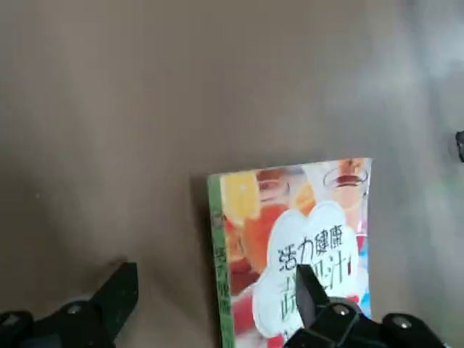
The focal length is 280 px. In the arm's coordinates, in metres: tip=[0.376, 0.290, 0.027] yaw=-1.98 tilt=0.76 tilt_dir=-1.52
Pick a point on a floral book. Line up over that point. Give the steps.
Floral book: pixel (280, 217)
Going straight down, the gripper lands at: (192, 264)
Offset right in the picture ≈ 0.050 m
Offset up in the picture ≈ 0.030 m
Picture right, in the arm's axes = (cos(yaw), sin(yaw)) = (cos(-1.98), sin(-1.98)) = (-0.398, -0.917)
Picture up, in the arm's axes = (-sin(yaw), cos(yaw)) = (0.917, -0.398)
Move = offset right · picture right + offset up · picture up = 0.050 · (-0.398, -0.917) + 0.030 · (0.917, -0.398) = (0.008, -0.058) m
Target = tip + move = (0.376, 0.290) + (0.008, -0.058) = (0.384, 0.232) m
Length of the move = √(0.008² + (-0.058)²) = 0.059 m
Lined up before moving (within 0.02 m)? 0.059 ≥ 0.02, so no
